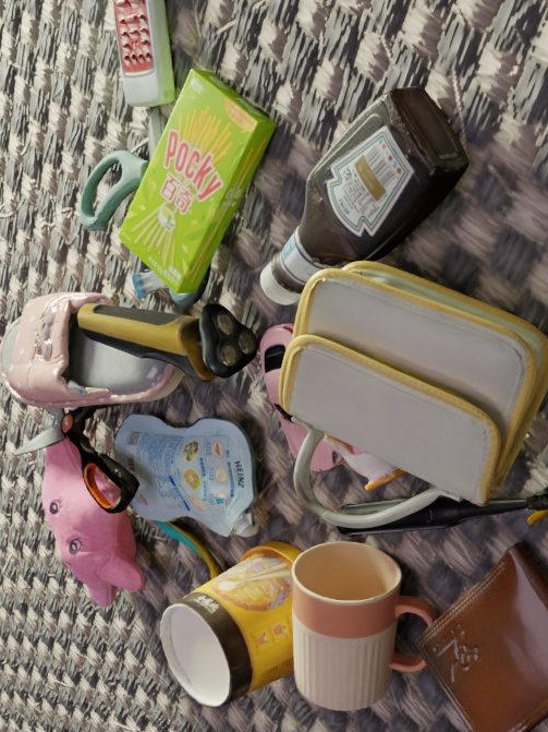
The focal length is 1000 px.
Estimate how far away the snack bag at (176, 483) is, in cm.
92.5
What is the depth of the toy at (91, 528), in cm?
104.0
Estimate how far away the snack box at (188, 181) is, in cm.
79.4
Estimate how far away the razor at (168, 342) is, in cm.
84.4
